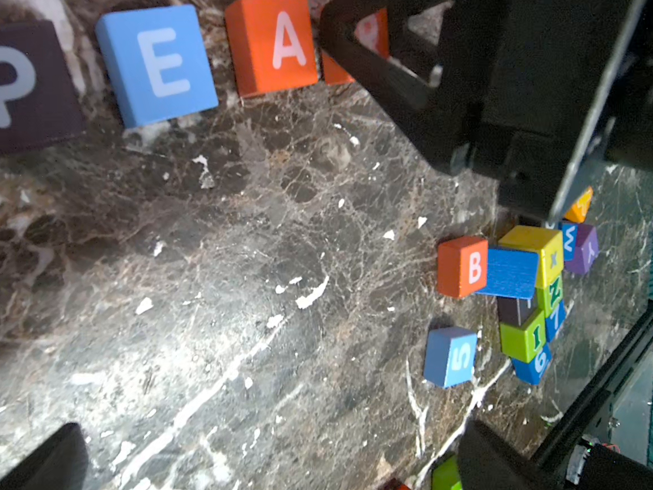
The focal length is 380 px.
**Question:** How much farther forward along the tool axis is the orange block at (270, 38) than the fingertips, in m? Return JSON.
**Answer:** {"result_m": 0.090}

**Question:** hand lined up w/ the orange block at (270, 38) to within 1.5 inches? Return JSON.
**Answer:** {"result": false}

